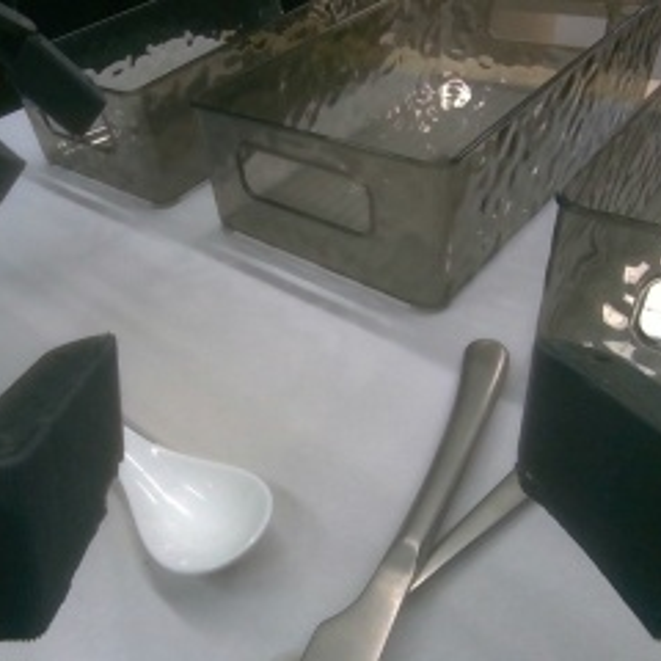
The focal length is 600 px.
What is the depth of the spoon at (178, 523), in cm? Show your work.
Physical size ≈ 4.3 cm
Edges: (163, 566), (203, 457)
Apparent size = √((203 - 163)² + (566 - 457)²) = 116 px
Distance = focal length × physical size / apparent size = 600 × 4.3 / 116 = 22.2 cm
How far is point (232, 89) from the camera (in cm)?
32.9
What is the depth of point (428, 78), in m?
0.465
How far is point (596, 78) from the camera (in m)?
0.307
